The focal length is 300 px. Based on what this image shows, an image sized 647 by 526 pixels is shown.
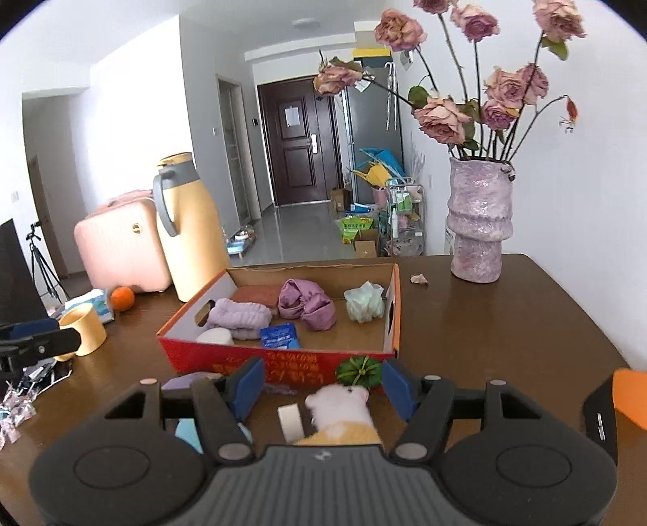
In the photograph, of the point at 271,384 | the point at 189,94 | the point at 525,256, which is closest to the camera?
the point at 271,384

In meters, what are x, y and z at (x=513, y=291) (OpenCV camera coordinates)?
(0.369, 0.002, 0.507)

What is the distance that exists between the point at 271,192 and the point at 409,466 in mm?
5049

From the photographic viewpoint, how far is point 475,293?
516mm

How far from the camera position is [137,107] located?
2.211 metres

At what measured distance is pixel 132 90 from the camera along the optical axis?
2.110 meters

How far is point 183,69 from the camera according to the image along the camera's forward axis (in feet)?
6.780

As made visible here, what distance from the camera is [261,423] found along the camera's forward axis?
326 millimetres

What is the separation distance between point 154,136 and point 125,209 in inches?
101.07

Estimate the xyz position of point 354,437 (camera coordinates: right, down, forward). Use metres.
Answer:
(0.026, 0.126, 0.237)

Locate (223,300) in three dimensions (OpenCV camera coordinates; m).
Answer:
(-0.172, 0.016, 0.493)

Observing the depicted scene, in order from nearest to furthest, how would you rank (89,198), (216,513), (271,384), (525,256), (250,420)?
(216,513) < (250,420) < (271,384) < (525,256) < (89,198)

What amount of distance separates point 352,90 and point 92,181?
3.111m

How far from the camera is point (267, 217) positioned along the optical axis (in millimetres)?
4360

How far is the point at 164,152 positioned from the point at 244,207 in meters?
1.561

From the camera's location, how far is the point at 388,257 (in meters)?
0.690

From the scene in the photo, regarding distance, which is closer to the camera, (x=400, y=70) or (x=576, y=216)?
(x=576, y=216)

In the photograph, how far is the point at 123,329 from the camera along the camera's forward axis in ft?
1.794

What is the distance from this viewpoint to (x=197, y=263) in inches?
22.60

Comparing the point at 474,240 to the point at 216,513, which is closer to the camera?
the point at 216,513

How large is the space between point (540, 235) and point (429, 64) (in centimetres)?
130.8

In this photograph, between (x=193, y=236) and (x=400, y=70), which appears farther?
(x=400, y=70)

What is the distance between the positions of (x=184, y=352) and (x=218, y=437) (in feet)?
1.170
